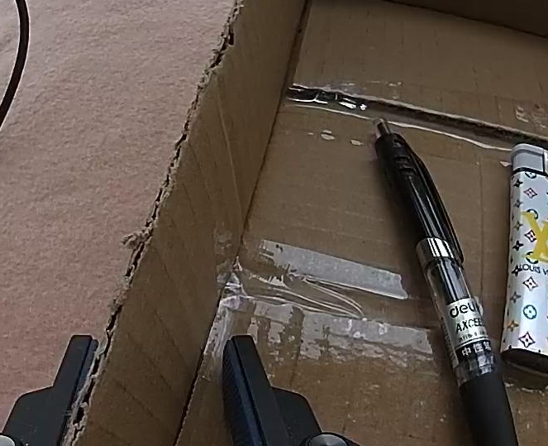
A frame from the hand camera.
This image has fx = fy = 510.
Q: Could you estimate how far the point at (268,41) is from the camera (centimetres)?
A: 15.5 cm.
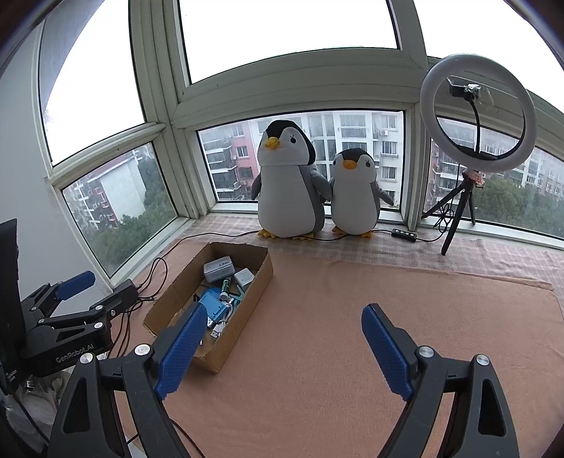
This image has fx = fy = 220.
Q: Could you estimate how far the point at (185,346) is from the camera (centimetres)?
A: 8.2 cm.
